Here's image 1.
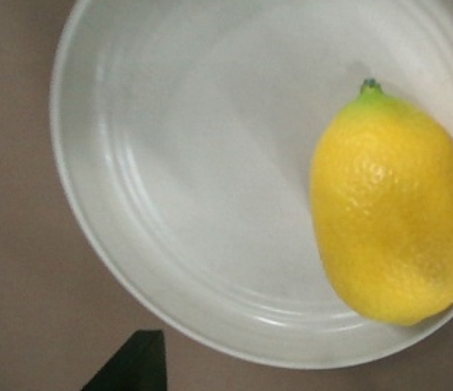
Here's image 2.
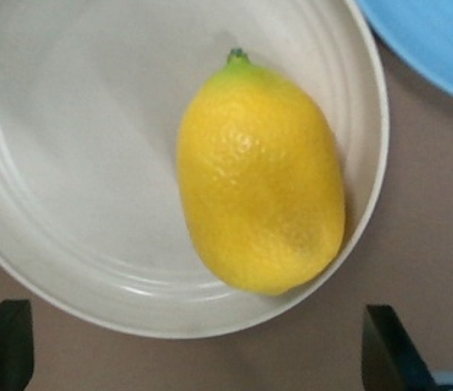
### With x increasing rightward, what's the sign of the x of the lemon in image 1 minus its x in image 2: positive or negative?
positive

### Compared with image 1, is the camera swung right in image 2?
yes

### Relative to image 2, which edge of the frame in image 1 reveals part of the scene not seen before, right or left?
left

